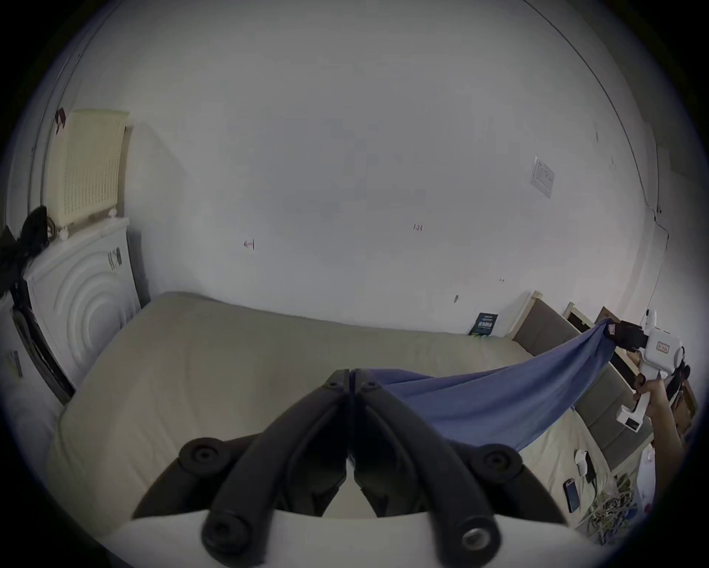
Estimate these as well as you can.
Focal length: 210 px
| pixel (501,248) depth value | 89.1 cm. |
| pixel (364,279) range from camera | 87.5 cm. |
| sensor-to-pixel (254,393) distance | 48.3 cm. |
